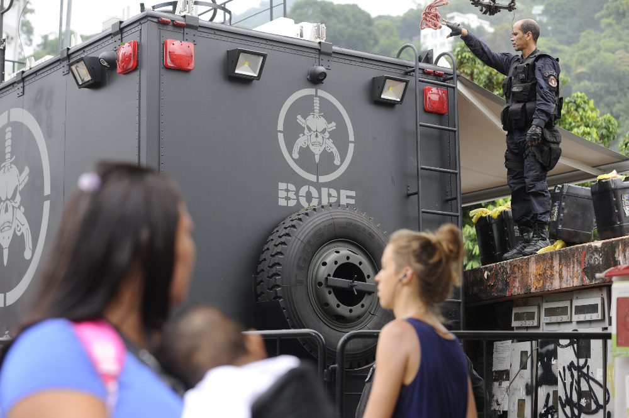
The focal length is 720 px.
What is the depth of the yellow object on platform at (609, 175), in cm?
562.9
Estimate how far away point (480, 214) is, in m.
7.03
